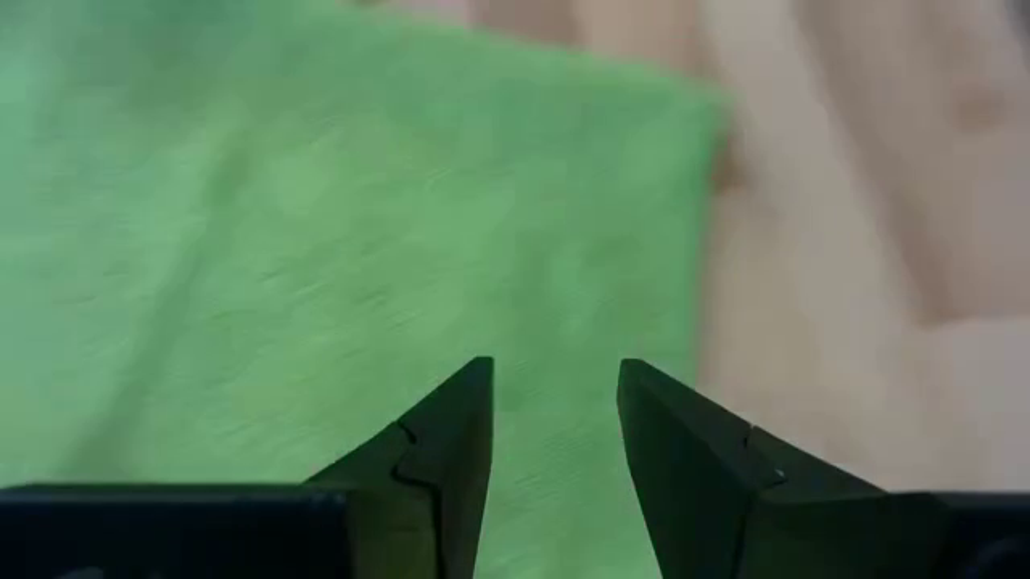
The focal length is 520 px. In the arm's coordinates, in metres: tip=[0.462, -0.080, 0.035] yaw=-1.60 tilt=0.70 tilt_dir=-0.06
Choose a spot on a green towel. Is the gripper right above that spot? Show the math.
Green towel: pixel (338, 198)
Spot straight below the gripper: (554, 408)
Offset right in the picture ≈ -0.064 m
Offset up in the picture ≈ 0.063 m
Picture right, in the arm's axes = (cos(yaw), sin(yaw)) = (cos(-1.60), sin(-1.60)) = (-0.029, -1.000)
Picture up, in the arm's axes = (-sin(yaw), cos(yaw)) = (1.000, -0.029)
Move = offset right × picture right + offset up × picture up = -0.064 × (-0.029, -1.000) + 0.063 × (1.000, -0.029) = (0.065, 0.062) m
Goal = tip + move = (0.462, -0.080) + (0.065, 0.062) = (0.527, -0.018) m
Distance to move = √(0.065² + 0.062²) = 0.090 m
Lined up (within 0.02 m)? 0.090 ≥ 0.02, so no
